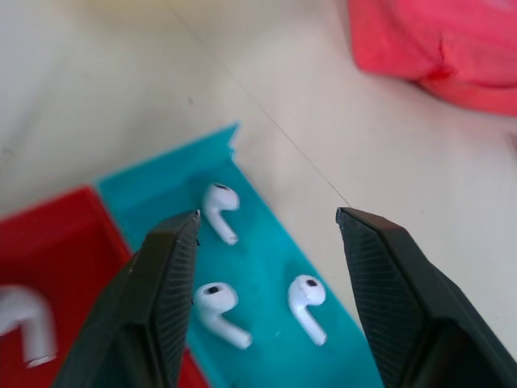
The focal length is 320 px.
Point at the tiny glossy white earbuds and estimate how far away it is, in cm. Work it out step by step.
Location: (307, 297)
Edges: (306, 275), (307, 333)
Span in pixels = √((307 - 306)² + (333 - 275)²) = 58 px
Real span ≈ 3.0 cm
Distance from the camera = focal length · real span / span in pixels = 320 · 3.0 / 58 = 16.6 cm
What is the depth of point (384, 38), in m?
0.284
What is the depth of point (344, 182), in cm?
23.5
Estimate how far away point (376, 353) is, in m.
0.075
